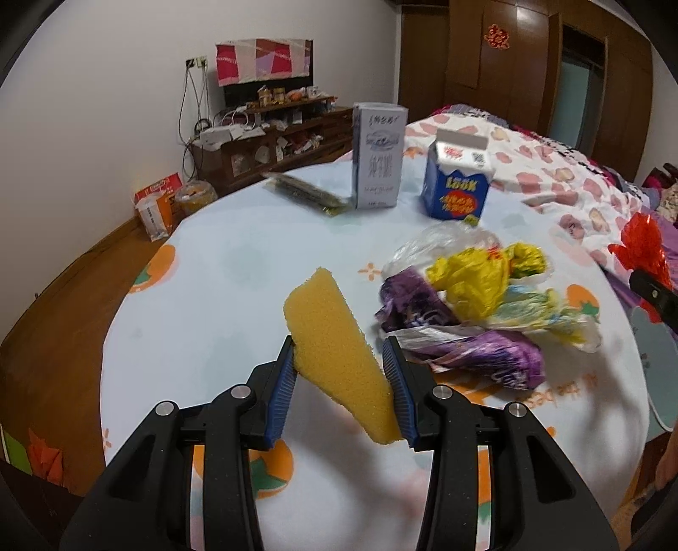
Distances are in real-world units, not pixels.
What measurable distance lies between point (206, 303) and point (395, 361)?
6.76 inches

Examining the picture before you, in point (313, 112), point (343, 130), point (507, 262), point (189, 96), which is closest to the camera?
point (507, 262)

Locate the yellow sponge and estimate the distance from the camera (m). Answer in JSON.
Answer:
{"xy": [339, 338], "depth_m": 0.106}

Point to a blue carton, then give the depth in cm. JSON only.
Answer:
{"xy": [458, 186], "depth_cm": 27.3}

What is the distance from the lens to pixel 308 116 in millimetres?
1891

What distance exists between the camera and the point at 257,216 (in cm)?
29.5

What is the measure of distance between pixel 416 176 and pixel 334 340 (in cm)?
36.4

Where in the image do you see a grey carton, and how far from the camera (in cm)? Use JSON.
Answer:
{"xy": [377, 157], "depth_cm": 27.5}

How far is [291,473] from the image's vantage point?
0.12 meters

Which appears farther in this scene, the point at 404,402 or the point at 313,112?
the point at 313,112

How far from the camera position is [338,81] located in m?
2.28

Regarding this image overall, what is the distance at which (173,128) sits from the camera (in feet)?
4.32

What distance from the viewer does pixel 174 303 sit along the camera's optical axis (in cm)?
20.0

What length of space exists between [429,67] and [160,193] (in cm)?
365.9

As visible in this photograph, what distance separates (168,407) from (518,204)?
0.46 m

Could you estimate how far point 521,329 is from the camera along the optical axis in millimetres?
147

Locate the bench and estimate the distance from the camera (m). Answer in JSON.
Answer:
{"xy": [237, 271], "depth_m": 0.231}

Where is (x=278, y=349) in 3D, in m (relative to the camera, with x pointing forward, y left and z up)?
(0.178, 0.043, -0.050)

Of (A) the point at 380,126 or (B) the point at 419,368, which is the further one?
(A) the point at 380,126

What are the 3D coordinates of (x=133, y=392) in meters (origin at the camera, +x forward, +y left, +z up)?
(0.138, 0.156, -0.086)

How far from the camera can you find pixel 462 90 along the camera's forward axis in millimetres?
2293
